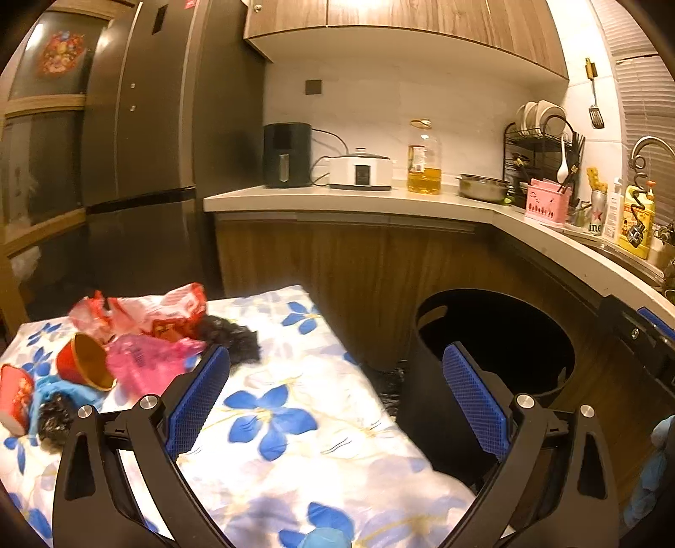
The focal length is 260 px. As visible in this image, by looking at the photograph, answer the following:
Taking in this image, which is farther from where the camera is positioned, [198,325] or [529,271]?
[529,271]

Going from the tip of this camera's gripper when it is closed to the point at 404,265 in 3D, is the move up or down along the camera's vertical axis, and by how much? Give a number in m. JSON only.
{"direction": "up", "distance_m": 0.070}

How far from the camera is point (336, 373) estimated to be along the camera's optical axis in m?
0.32

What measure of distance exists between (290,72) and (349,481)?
61.39 inches

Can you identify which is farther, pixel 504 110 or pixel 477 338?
pixel 504 110

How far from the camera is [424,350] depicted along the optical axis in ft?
0.78

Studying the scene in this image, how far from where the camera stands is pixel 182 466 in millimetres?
158

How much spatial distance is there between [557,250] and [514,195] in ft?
2.86

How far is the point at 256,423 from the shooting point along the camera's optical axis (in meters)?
0.23

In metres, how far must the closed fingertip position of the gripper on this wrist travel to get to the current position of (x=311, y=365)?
0.21

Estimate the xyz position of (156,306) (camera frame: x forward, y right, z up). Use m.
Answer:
(0.268, -0.224, -0.038)

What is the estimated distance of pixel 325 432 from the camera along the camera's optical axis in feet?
0.74

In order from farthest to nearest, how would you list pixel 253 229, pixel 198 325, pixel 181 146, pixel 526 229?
pixel 253 229 → pixel 181 146 → pixel 526 229 → pixel 198 325

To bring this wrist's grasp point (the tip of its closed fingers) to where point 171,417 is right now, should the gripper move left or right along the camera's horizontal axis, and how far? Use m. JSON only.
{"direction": "left", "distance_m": 0.049}

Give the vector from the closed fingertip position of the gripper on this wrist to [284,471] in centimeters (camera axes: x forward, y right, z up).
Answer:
(4.7, -4.5, -13.7)

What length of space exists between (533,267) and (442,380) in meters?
0.50

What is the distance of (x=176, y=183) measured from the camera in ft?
2.21

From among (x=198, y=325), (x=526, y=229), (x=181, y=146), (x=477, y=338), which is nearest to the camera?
(x=198, y=325)

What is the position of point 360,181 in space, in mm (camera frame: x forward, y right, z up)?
(955, 93, 362)

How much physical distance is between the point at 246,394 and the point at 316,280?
2.108 feet

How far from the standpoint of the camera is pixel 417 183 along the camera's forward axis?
1.03m

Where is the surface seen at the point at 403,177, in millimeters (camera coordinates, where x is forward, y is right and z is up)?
(1222, 341, 499)

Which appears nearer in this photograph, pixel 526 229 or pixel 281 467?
pixel 281 467

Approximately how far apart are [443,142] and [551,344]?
119.3cm

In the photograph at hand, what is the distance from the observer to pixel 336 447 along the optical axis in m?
0.21

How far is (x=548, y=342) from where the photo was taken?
0.27 meters

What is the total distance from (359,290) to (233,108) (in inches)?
35.74
